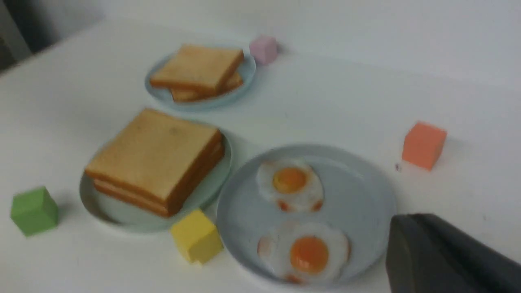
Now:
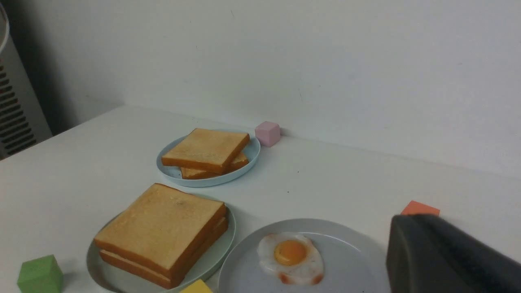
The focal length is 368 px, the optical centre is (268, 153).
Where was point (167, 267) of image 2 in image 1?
[163, 198]
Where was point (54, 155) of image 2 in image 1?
[35, 77]
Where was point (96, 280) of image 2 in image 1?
[91, 211]
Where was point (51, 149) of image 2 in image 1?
[30, 71]
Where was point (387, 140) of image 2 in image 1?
[393, 55]
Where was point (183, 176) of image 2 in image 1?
[174, 100]
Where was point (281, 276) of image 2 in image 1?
[281, 203]
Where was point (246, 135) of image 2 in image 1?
[240, 51]
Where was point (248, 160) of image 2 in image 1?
[243, 81]
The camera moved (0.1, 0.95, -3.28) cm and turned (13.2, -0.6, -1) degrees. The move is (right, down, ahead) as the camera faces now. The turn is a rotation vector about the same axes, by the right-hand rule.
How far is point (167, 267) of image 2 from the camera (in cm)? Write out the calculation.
Same point in image 1: (163, 198)
Lens distortion: small
Without the rotation = (163, 198) rotated by (-13.2, 0.6, 1) degrees = (160, 286)
Disparity in y = 286 - 267 = 19 px
Pixels from centre = 286 - 153 = 133 px
Depth = (focal length · move down - pixels from centre · move ahead) / disparity = (368 · 0.95 - 133 · (-3.28)) / 19 = (349.6 - (-436.24)) / 19 = 785.84 / 19 = 41.4 cm
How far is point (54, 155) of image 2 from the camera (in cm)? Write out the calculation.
Same point in image 1: (35, 77)
Lens distortion: small
Without the rotation = (35, 77) rotated by (-13.2, 0.6, 1) degrees = (46, 159)
Disparity in x = 46 - 54 = -8 px, too small to triangulate
Depth by eye ≈ 75.7 cm
